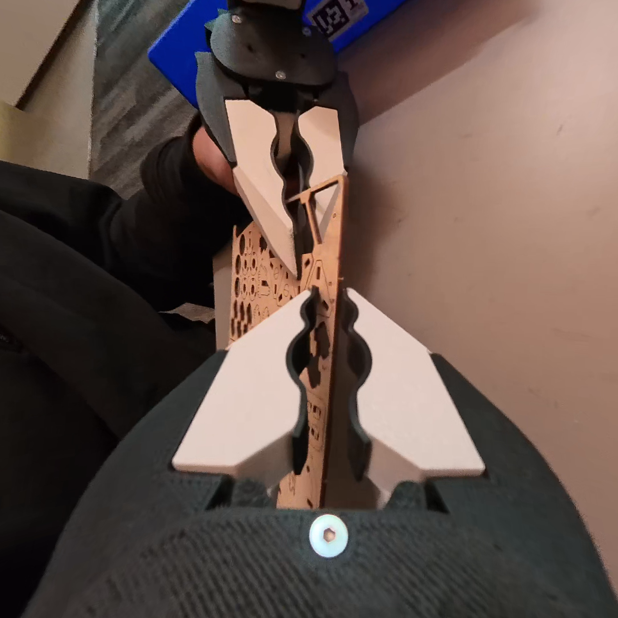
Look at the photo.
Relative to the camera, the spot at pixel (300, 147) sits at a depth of 183 mm.
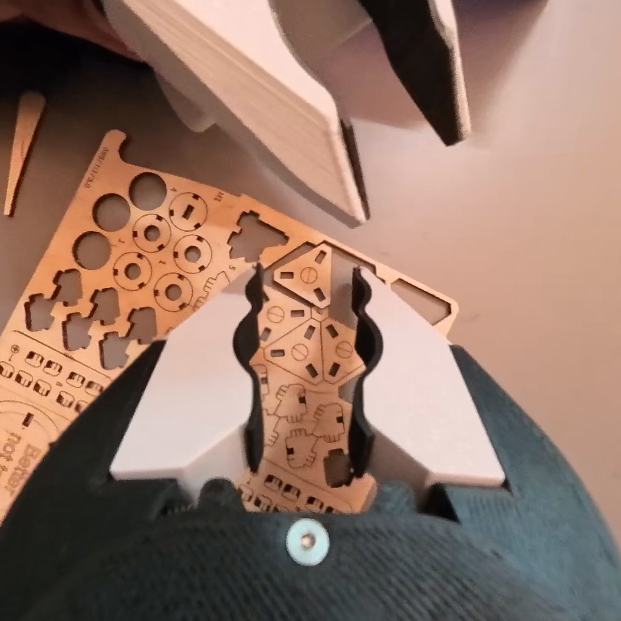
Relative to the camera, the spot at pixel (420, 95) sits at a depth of 88 mm.
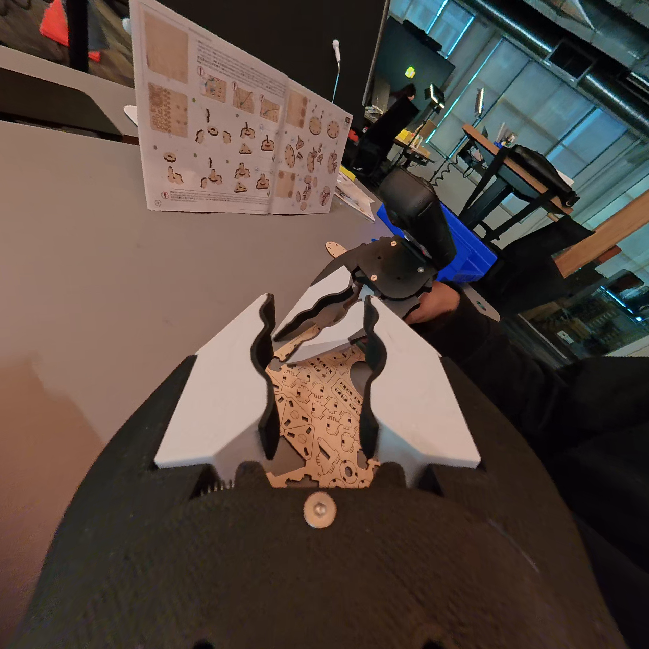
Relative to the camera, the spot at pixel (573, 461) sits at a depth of 274 mm.
